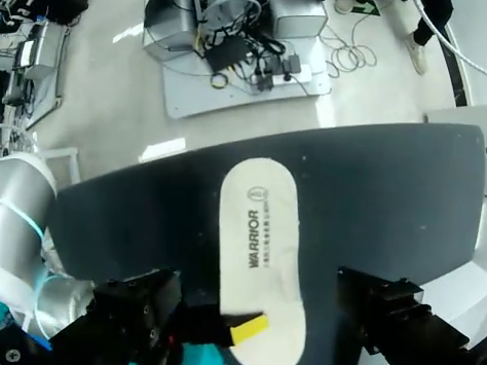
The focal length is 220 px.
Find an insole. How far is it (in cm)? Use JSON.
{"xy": [258, 213], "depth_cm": 18.1}
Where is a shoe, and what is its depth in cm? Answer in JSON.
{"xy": [416, 50], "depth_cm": 83.8}
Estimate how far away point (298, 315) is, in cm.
18.6
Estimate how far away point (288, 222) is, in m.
0.182
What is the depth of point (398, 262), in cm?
37.7
